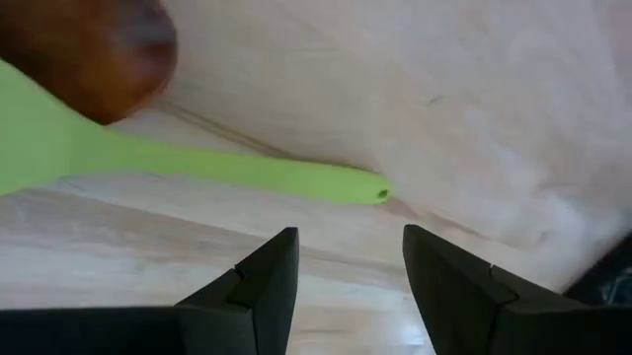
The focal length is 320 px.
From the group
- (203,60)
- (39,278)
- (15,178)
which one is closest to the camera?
(15,178)

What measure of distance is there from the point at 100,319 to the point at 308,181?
0.116m

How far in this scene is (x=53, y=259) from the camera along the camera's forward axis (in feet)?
0.408

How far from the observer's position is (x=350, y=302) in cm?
23.3

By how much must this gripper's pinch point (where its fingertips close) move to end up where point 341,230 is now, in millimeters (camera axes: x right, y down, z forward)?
(3, 9, 74)

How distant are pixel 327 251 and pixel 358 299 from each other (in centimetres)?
7.0

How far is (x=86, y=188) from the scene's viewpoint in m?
0.114

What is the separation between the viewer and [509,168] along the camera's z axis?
217mm

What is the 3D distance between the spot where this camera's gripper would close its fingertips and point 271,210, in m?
0.056

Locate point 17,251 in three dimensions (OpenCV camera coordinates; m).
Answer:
(-0.111, 0.026, 0.117)

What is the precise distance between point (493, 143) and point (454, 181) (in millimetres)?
32

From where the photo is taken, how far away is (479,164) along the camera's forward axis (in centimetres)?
20.1

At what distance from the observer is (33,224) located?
114 millimetres

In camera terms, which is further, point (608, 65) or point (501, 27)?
point (608, 65)

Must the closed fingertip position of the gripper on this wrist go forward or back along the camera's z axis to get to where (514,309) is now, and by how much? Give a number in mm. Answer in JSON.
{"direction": "back", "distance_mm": 55}

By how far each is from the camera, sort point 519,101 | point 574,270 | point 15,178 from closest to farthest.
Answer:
1. point 15,178
2. point 519,101
3. point 574,270

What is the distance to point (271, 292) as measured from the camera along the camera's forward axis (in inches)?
2.75

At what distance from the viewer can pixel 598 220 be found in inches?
13.54

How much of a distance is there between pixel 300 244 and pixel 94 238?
3.73 inches

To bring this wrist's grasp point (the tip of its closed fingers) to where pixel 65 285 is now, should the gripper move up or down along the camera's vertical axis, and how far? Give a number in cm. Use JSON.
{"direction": "down", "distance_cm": 2.5}

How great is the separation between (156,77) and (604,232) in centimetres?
48.7

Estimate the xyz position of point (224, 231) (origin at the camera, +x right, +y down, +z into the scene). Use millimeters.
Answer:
(-44, 24, 150)

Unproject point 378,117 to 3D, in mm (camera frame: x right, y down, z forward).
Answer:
(28, -29, 149)

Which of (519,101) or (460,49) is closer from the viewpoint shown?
(460,49)

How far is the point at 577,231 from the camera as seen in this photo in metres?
0.337

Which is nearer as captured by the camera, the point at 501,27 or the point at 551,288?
the point at 501,27

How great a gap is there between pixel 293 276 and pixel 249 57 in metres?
0.075
